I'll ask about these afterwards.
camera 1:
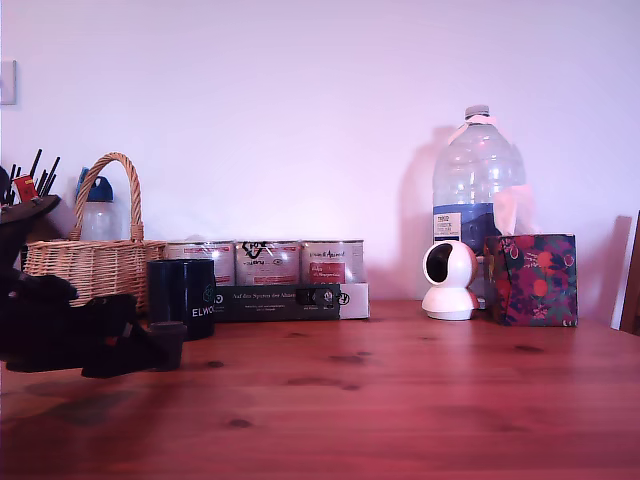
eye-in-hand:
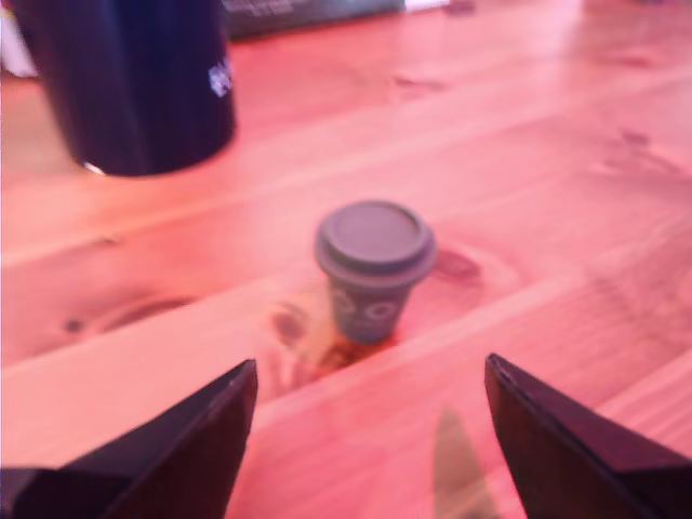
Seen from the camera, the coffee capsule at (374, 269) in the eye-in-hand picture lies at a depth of 13.1 cm.
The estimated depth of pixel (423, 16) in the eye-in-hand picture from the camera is 36.8 cm.
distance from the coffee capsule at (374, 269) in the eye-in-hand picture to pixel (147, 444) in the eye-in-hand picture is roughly 6.8 cm
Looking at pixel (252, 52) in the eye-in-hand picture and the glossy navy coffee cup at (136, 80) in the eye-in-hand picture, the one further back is pixel (252, 52) in the eye-in-hand picture.
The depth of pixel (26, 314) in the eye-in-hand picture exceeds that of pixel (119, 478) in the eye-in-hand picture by 9.0 cm.
